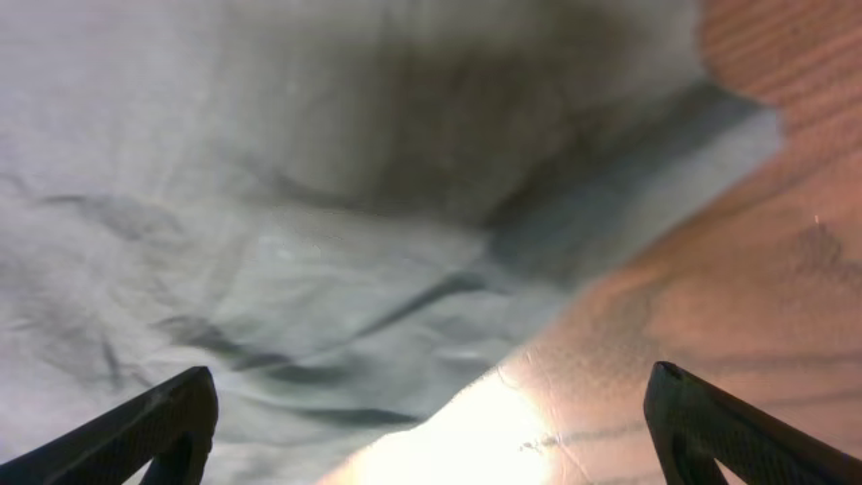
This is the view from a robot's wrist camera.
> How far sideways must you move the gripper to be aligned with the grey cloth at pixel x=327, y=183 in centimeters?
4.2 cm to the left
> Along the line the hand is pointing, how far ahead of the fingertips does the grey cloth lie in centimeters?
10.5 cm
> To point my fingers straight at the grey cloth, up or down in my image?
Up
